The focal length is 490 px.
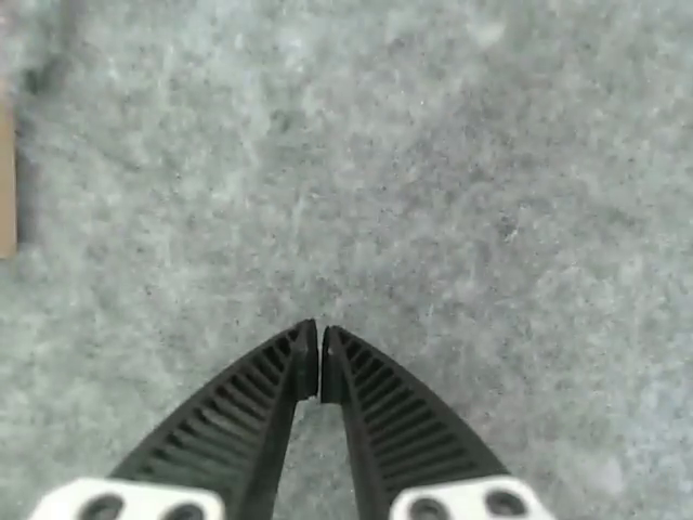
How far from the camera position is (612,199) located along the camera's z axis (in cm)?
14.9

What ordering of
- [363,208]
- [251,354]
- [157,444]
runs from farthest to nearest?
[363,208], [251,354], [157,444]

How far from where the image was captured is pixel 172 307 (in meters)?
0.132

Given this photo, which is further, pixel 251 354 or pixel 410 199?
pixel 410 199

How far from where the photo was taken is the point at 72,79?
132mm

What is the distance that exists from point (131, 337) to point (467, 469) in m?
0.092

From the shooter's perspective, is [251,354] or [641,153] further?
[641,153]

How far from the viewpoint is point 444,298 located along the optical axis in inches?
5.56

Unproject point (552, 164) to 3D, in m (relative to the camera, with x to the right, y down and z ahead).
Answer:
(0.063, -0.028, 0.147)

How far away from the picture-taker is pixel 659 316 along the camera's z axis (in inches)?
5.86

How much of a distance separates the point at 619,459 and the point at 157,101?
168mm

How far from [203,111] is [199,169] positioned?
0.053ft

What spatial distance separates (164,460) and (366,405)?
3.9cm

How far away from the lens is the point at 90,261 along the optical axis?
0.130 meters

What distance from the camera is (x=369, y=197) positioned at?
0.460ft

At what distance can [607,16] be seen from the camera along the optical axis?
0.150 meters

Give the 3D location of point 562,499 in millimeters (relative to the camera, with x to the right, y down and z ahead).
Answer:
(64, 70, 143)

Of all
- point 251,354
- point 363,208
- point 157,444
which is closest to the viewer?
point 157,444

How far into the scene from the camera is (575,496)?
0.470ft

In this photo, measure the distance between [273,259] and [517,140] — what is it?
8.0 cm

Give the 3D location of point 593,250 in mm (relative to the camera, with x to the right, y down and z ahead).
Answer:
(75, -2, 147)

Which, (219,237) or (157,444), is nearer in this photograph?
(157,444)

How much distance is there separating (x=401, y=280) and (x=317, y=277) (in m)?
0.024
